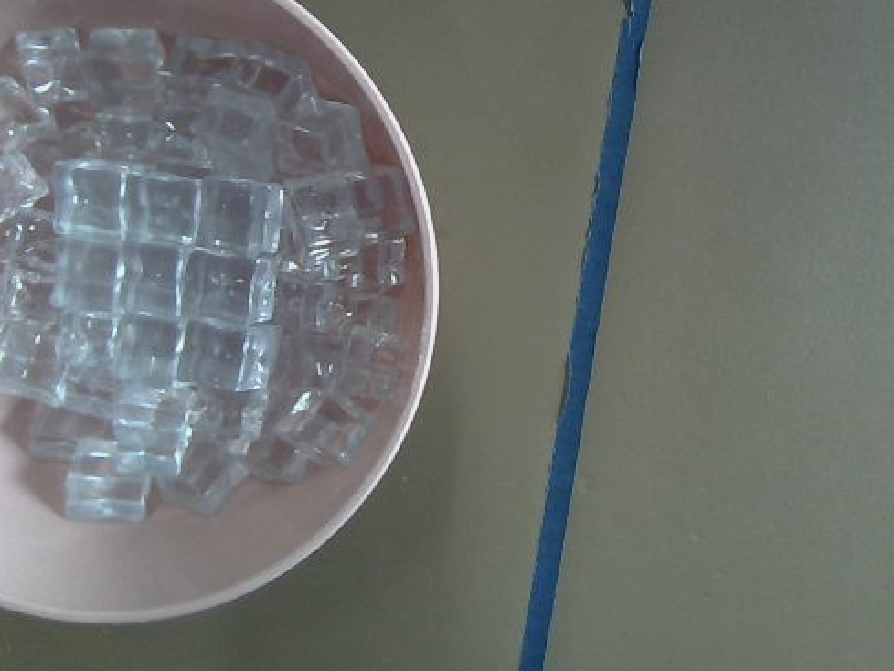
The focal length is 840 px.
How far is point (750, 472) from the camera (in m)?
0.339
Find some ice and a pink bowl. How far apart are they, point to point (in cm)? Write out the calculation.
Ice: at (106, 485), depth ≈ 29.1 cm
Pink bowl: at (176, 564), depth ≈ 27.6 cm
Difference in the image plane ≈ 3.8 cm
Depth difference = 29.1 - 27.6 = 1.5 cm
Total distance = √(difference in the image plane² + depth difference²) = √(3.8² + 1.5²) = 4.1 cm
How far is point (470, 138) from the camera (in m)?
0.335
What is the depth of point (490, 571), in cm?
34.4
